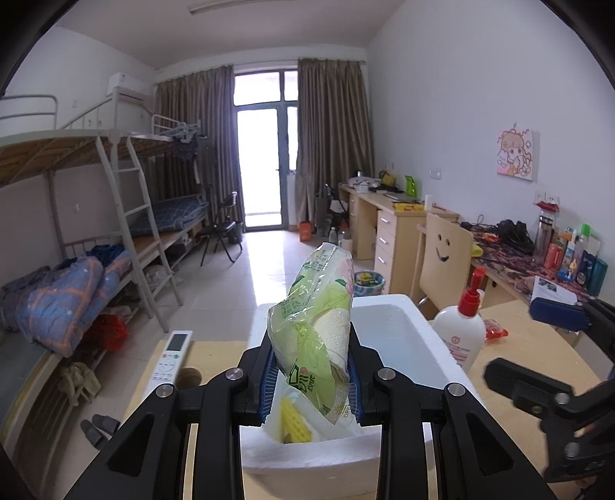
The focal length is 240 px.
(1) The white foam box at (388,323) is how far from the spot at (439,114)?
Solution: Roughly 2.086 meters.
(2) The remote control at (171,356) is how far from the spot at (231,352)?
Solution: Roughly 0.113 meters.
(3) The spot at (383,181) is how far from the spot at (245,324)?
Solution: Roughly 2.119 meters.
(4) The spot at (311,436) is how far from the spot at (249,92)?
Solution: Roughly 3.941 meters.
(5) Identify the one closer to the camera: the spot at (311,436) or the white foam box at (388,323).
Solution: Pretty sure it's the spot at (311,436).
